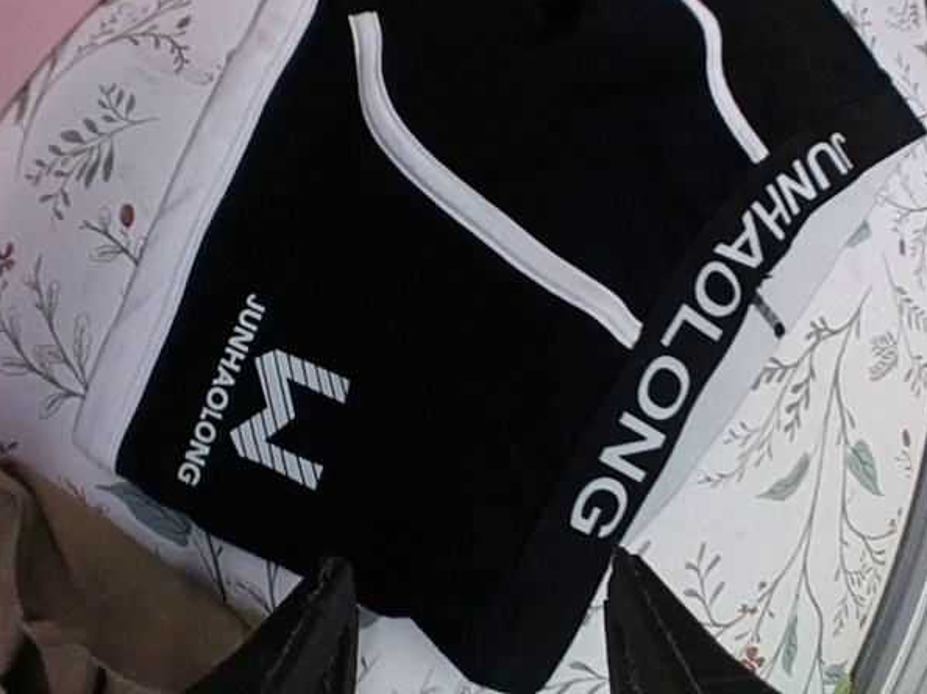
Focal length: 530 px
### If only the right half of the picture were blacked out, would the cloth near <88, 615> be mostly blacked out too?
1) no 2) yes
1)

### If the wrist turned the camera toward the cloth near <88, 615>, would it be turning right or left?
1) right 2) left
2)

